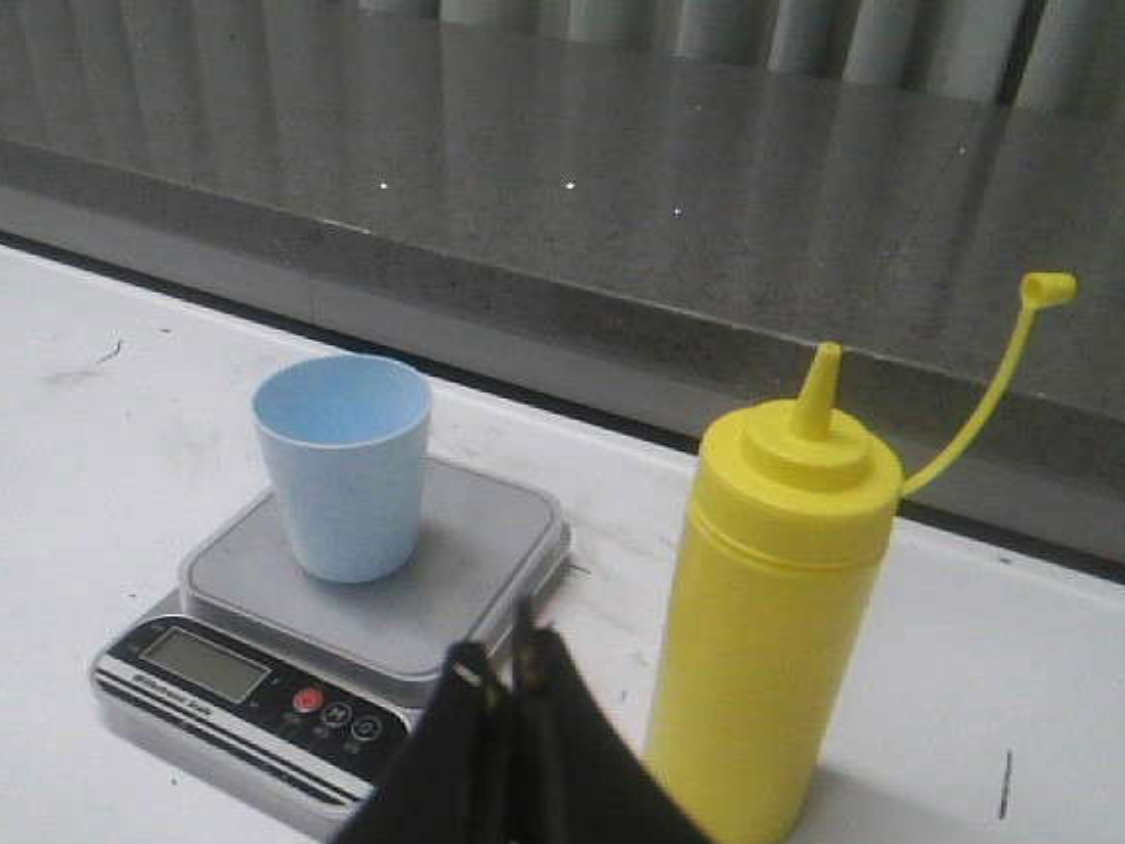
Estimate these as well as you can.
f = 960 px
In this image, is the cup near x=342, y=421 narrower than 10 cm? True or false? True
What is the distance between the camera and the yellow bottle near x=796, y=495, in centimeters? 28.5
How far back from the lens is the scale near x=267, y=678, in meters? 0.404
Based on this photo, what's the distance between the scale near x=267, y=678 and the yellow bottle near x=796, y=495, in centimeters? 23.3
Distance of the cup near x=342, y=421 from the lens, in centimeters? 43.2
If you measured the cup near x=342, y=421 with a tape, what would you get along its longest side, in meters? 0.100
